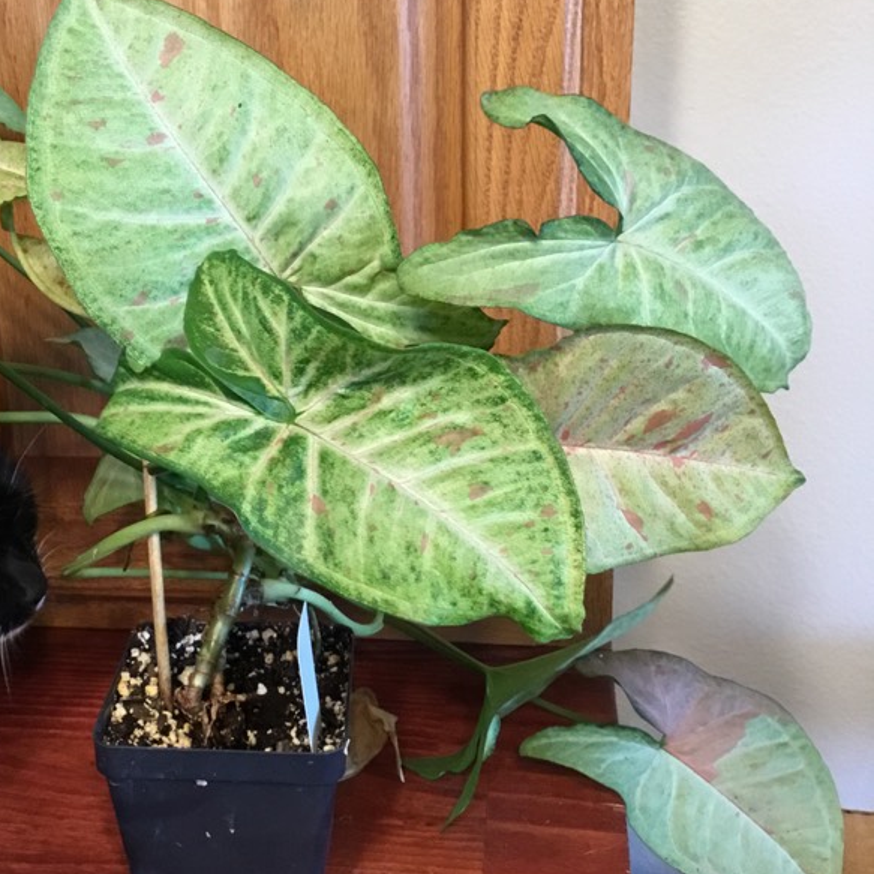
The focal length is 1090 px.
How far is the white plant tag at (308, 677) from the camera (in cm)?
55.0
